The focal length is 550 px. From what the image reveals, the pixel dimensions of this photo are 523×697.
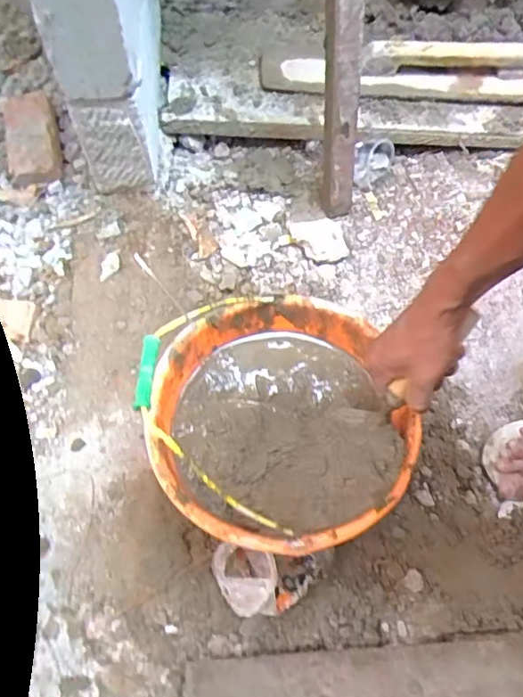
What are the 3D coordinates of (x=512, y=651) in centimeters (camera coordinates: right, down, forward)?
(29.3, 35.3, 64.9)

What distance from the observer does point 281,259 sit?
35.61 inches

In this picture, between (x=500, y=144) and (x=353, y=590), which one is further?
(x=500, y=144)

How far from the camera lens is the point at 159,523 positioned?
727 mm

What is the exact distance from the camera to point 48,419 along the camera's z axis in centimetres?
78.3

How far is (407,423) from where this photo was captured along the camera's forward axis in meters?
0.61

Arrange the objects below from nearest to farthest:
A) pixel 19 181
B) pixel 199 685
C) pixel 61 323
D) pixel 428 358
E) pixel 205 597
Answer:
pixel 428 358 → pixel 199 685 → pixel 205 597 → pixel 61 323 → pixel 19 181

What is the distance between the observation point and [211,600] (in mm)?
696

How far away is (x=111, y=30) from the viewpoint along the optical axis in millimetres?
645

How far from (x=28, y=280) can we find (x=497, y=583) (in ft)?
2.62

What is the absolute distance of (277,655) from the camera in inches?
25.25

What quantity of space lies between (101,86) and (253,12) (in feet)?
1.68

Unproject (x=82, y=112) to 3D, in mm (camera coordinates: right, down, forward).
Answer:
(-244, -322, 753)

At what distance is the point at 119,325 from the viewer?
829 millimetres

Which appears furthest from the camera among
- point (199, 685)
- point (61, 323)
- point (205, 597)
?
point (61, 323)

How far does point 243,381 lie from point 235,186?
0.40 meters

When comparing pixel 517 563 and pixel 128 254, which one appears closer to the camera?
pixel 517 563

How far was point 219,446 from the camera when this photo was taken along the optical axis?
2.040 ft

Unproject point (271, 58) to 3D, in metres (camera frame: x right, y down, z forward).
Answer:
(0.019, -0.553, 1.055)

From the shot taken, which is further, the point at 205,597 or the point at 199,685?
the point at 205,597

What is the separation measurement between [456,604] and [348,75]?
0.71m

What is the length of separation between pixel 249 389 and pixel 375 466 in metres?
0.19

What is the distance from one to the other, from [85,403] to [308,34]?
0.83 m
